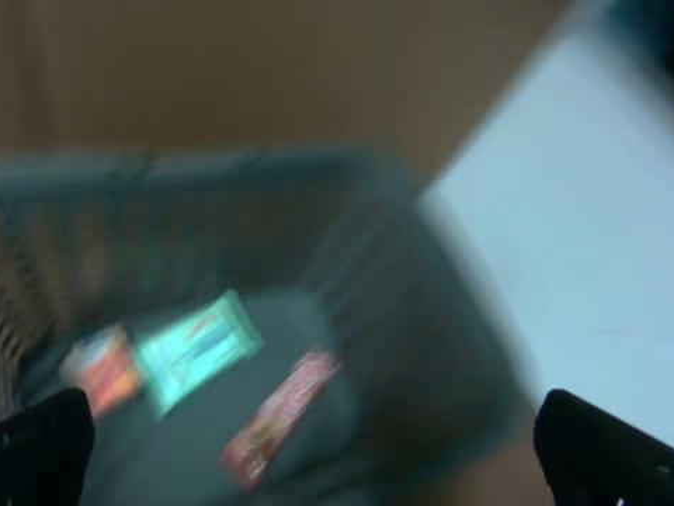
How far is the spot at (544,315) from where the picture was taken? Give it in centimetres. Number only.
70.6
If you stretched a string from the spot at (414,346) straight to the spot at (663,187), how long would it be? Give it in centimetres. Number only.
35.1
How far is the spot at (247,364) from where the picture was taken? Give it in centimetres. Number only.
54.6
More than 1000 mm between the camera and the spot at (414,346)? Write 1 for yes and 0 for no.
0
